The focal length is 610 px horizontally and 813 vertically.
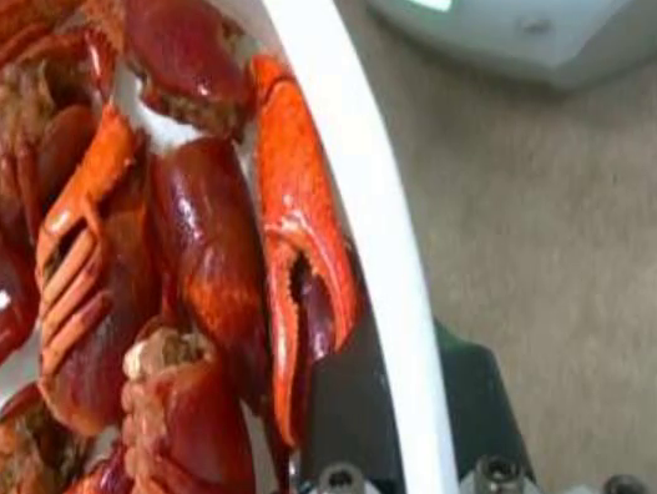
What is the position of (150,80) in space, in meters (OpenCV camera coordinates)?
(-0.047, -0.033, 0.165)

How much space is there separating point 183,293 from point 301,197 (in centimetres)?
4.3

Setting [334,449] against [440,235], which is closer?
[334,449]

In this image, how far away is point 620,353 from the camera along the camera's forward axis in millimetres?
654

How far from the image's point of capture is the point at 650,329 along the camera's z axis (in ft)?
2.118

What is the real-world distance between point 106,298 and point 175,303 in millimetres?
18

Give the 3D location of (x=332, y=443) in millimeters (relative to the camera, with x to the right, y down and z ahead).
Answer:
(1, 25, 101)

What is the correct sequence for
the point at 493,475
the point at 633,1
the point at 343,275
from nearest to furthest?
1. the point at 493,475
2. the point at 343,275
3. the point at 633,1

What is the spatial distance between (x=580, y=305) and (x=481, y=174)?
0.159 meters

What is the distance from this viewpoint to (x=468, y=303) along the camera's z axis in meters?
0.717

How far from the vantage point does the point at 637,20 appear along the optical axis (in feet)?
1.810

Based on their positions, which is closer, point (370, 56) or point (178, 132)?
point (178, 132)

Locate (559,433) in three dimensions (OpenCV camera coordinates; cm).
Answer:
(26.1, 15.9, 67.2)

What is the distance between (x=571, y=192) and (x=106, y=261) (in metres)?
0.620

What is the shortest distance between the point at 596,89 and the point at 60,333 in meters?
0.653

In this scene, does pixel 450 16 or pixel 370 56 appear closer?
pixel 450 16

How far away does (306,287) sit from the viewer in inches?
5.28

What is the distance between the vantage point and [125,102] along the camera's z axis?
0.580 feet

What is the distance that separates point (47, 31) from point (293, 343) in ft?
0.367

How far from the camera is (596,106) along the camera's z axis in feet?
2.225

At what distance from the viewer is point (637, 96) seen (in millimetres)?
664

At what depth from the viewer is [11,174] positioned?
0.585 feet

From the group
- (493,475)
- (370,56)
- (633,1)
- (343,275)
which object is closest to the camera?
(493,475)
